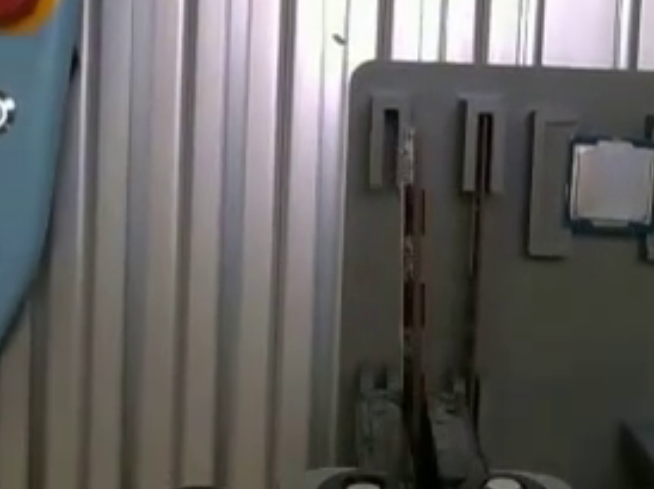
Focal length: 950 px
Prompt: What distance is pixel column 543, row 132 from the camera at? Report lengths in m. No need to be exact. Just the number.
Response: 0.37

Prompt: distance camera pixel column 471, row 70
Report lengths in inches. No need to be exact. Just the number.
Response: 15

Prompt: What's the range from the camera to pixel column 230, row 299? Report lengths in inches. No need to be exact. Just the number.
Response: 16

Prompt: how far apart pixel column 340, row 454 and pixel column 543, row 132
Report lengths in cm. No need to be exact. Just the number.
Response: 16

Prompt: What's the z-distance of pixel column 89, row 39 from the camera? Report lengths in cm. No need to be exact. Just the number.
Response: 39

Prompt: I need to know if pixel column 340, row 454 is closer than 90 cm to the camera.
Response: Yes.

